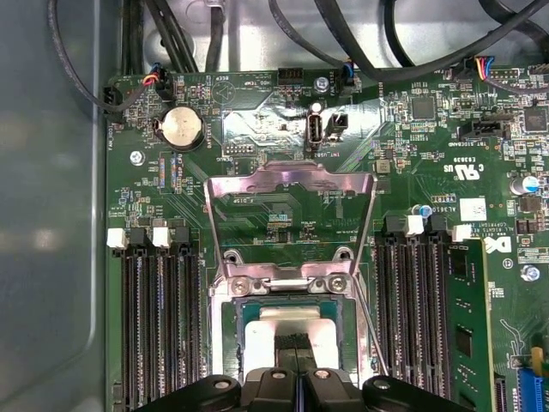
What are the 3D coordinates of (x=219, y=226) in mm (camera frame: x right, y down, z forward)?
(-27, 8, 170)

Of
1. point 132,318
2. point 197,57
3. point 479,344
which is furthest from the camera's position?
point 197,57

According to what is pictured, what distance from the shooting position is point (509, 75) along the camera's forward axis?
0.175m

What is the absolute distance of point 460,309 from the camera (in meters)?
0.152

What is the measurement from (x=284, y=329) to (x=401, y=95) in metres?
0.131

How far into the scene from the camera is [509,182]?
0.563 ft

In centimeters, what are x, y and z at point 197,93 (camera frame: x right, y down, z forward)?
(-3.9, -5.9, 17.5)

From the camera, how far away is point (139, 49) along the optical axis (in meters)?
0.192

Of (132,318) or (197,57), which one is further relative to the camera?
(197,57)

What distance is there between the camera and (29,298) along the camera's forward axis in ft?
0.391

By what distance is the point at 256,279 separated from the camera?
0.163 meters

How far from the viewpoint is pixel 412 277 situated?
16.4cm

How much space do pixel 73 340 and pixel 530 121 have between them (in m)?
0.242

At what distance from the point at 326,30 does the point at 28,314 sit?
19.4 cm

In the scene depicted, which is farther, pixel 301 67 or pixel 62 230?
pixel 301 67

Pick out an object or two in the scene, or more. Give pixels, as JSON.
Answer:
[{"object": "cpu cover", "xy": [292, 184]}, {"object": "thin wire locking lever", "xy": [377, 348]}]

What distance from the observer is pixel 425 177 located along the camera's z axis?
0.172 metres

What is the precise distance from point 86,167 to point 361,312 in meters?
0.148
